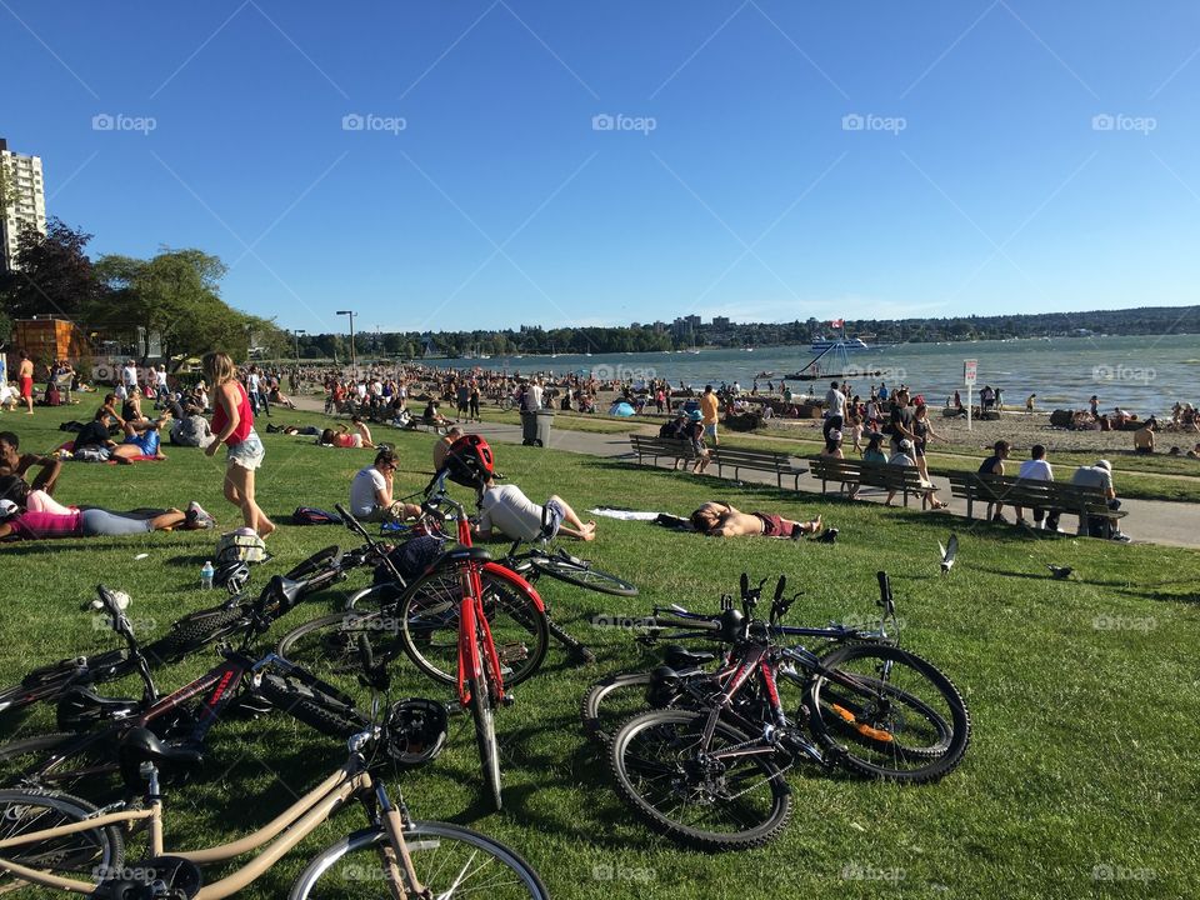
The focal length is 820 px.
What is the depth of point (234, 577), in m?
6.637
